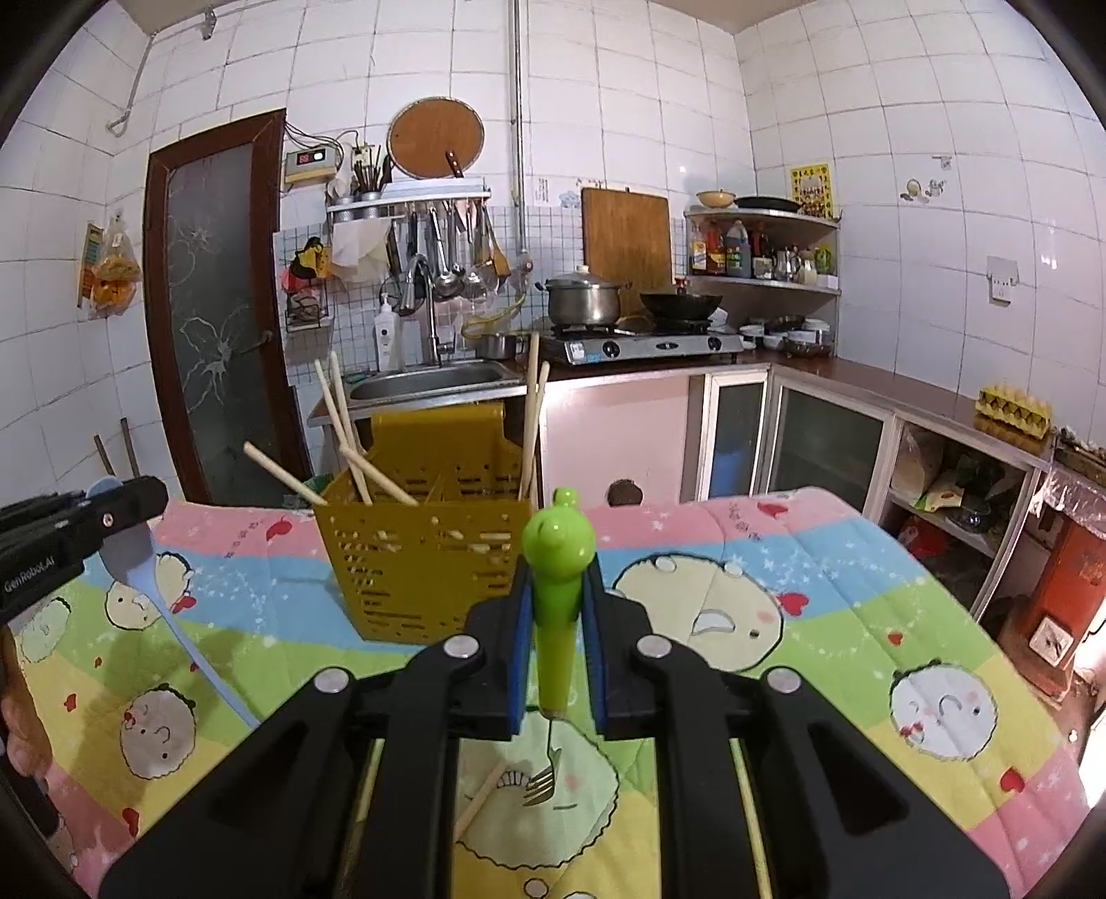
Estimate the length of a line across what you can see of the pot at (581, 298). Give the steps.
Physical size ≈ 22.8 cm
Edges: (549, 295), (619, 295)
Size in pixels = 619 - 549 = 70 px
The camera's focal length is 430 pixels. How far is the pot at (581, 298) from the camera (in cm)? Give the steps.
Depth = focal length * physical size / size in pixels = 430 * 22.8 / 70 = 140.1 cm
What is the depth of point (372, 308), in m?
1.408
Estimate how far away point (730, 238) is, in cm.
166.7
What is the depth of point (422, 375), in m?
1.339
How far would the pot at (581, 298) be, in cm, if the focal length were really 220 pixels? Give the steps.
Depth = focal length * physical size / size in pixels = 220 * 22.8 / 70 = 71.7 cm
